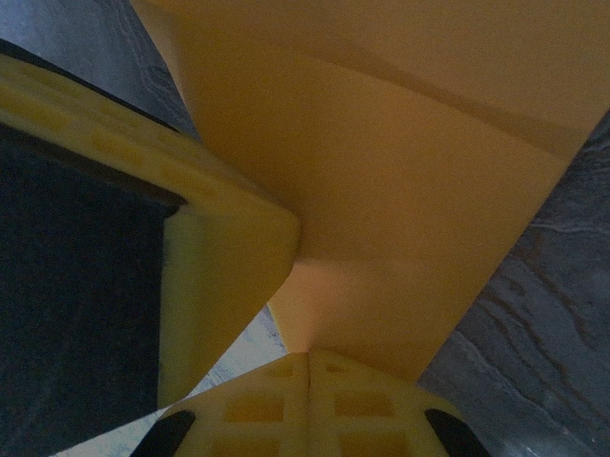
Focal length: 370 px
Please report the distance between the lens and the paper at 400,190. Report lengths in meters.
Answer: 0.067 m
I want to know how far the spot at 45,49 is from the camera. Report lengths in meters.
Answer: 0.116 m
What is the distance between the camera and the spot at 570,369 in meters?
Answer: 0.063 m
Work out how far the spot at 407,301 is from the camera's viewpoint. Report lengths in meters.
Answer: 0.073 m
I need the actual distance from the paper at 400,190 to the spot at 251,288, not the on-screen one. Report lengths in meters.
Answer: 0.033 m
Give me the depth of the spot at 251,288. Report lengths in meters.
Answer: 0.070 m
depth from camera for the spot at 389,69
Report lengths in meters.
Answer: 0.064 m
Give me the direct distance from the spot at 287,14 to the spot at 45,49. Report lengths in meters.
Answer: 0.092 m
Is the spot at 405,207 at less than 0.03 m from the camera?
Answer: no
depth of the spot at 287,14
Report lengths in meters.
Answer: 0.071 m
